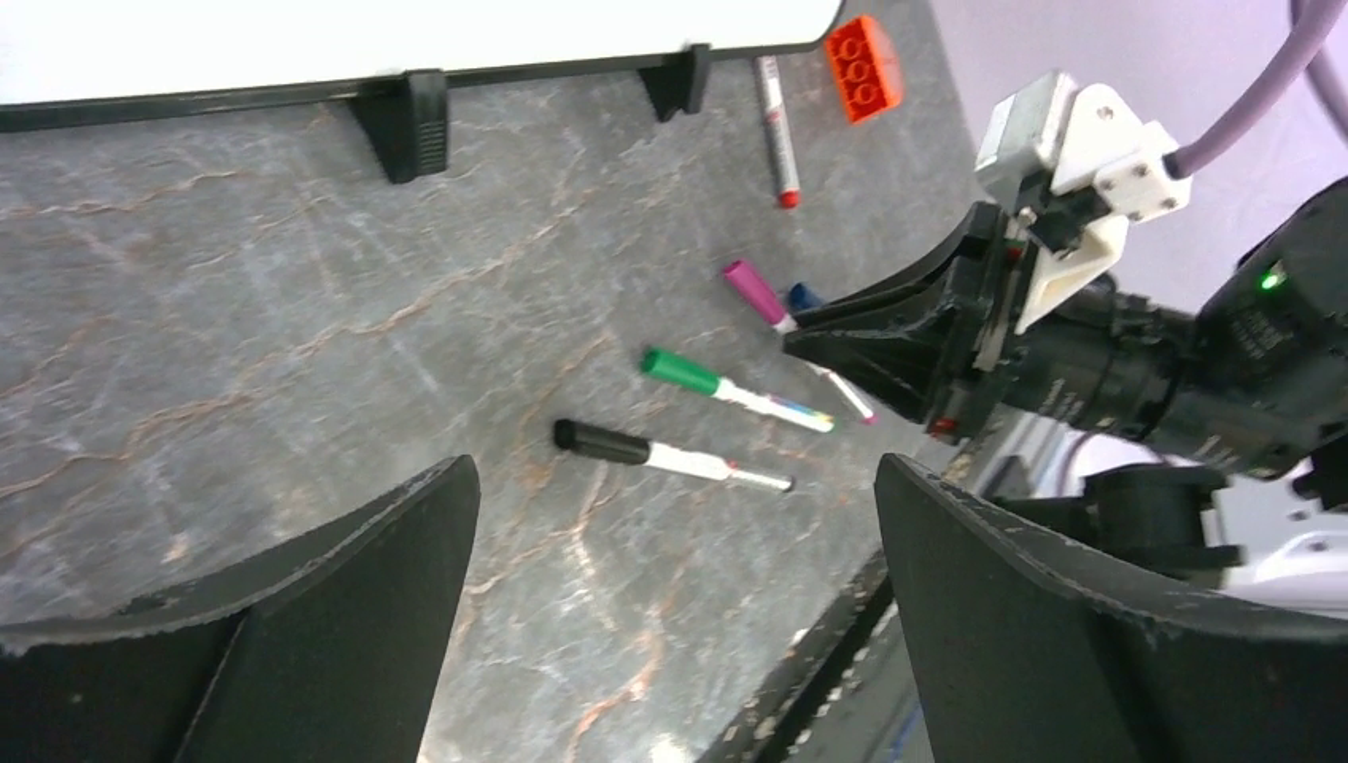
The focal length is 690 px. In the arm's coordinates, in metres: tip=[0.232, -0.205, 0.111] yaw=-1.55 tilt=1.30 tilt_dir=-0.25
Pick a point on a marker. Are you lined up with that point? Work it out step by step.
Marker: at (596, 444)
Spot straight below the gripper: (449, 513)
Offset right in the image ≈ 0.051 m
Offset up in the image ≈ 0.029 m
Image right, in the arm's axes = (cos(yaw), sin(yaw)) = (cos(-1.55), sin(-1.55)) = (0.021, -1.000)
Image up, in the arm's axes = (-sin(yaw), cos(yaw)) = (1.000, 0.021)
Move = offset right × image right + offset up × image up = 0.051 × (0.021, -1.000) + 0.029 × (1.000, 0.021) = (0.030, -0.050) m
Goal = tip + move = (0.232, -0.205) + (0.030, -0.050) = (0.262, -0.255) m
Length of the move = √(0.030² + (-0.050)²) = 0.058 m
Lined up (within 0.02 m)? 0.058 ≥ 0.02, so no
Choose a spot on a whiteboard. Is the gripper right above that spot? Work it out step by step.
Whiteboard: at (86, 48)
Spot straight below the gripper: (449, 513)
Offset right in the image ≈ -0.110 m
Offset up in the image ≈ 0.085 m
Image right, in the arm's axes = (cos(yaw), sin(yaw)) = (cos(-1.55), sin(-1.55)) = (0.021, -1.000)
Image up, in the arm's axes = (-sin(yaw), cos(yaw)) = (1.000, 0.021)
Move = offset right × image right + offset up × image up = -0.110 × (0.021, -1.000) + 0.085 × (1.000, 0.021) = (0.083, 0.112) m
Goal = tip + move = (0.232, -0.205) + (0.083, 0.112) = (0.315, -0.093) m
Length of the move = √(0.083² + 0.112²) = 0.139 m
Lined up (within 0.02 m)? 0.139 ≥ 0.02, so no
